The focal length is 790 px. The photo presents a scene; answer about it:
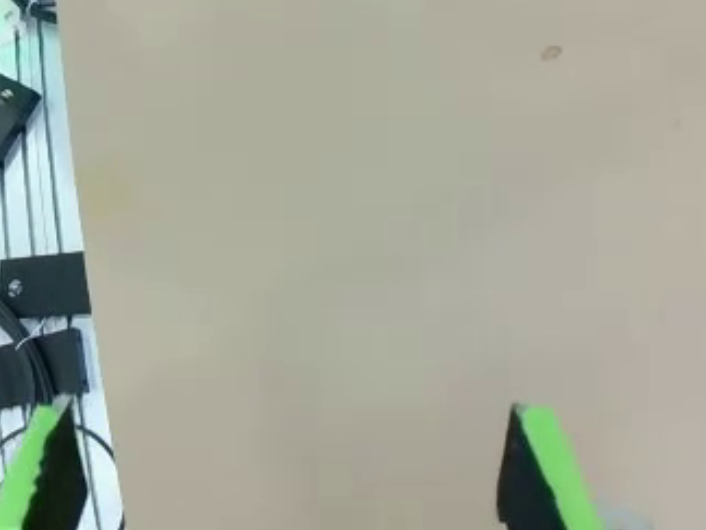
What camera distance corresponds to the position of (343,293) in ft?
1.63

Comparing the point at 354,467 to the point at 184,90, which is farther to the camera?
the point at 184,90

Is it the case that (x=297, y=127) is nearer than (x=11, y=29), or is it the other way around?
(x=297, y=127)

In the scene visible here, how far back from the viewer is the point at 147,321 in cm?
51.4

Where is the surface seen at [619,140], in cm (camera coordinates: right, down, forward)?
(17.7, -7.8, 48.9)

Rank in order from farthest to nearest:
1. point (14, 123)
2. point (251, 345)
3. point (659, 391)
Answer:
1. point (14, 123)
2. point (251, 345)
3. point (659, 391)

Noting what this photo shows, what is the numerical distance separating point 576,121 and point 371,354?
0.664 feet

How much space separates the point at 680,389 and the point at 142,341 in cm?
35.0

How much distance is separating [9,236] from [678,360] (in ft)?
1.98

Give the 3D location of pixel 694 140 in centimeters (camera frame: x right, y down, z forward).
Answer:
(22.9, -7.8, 48.1)

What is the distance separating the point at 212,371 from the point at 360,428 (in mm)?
104

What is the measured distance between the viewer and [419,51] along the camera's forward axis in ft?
1.73

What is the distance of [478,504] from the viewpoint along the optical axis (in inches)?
17.84

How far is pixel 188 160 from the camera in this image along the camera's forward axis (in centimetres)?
53.6

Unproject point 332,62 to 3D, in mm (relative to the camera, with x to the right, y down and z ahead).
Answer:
(-13, -142, 535)

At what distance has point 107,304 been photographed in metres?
0.52

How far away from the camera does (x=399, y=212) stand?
1.651 ft

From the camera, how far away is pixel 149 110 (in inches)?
21.68

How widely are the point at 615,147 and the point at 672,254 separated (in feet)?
0.26

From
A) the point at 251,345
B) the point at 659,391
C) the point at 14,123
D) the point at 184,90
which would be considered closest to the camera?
the point at 659,391

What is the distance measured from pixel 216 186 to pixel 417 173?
137 millimetres

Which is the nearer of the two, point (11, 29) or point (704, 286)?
point (704, 286)

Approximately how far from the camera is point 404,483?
463 mm
